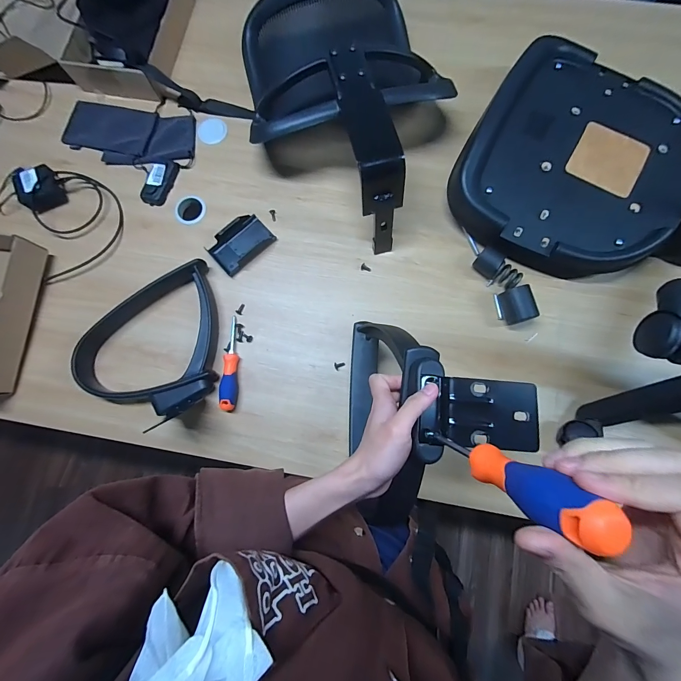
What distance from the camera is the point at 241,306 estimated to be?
680 millimetres

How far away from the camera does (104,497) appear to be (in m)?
0.280

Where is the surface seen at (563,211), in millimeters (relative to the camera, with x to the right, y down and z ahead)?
(425, -245, 625)

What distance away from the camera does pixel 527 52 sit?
0.645m

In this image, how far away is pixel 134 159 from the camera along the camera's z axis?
2.489ft

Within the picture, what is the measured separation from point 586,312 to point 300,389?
58.6 centimetres

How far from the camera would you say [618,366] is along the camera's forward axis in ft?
2.015

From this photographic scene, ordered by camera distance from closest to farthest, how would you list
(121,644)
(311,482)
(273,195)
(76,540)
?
1. (121,644)
2. (76,540)
3. (311,482)
4. (273,195)

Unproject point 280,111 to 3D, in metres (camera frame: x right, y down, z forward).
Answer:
(-0.123, -0.471, 0.676)

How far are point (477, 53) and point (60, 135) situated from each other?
1.052 m

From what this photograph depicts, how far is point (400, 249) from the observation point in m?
0.696

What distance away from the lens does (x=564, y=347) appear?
25.68 inches

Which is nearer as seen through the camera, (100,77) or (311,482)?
(311,482)

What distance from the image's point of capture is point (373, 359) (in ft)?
1.912

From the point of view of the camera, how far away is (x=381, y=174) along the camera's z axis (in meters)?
0.546

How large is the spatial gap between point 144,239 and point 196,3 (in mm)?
679

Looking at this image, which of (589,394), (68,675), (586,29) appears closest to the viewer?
(68,675)

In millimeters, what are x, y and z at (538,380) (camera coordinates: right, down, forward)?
(382, 78, 633)

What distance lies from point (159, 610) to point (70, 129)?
103.0cm

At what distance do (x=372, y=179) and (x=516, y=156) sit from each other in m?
0.311

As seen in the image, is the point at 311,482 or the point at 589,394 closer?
the point at 311,482

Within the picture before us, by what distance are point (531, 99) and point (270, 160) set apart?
54.5cm

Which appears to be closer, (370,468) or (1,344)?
(370,468)
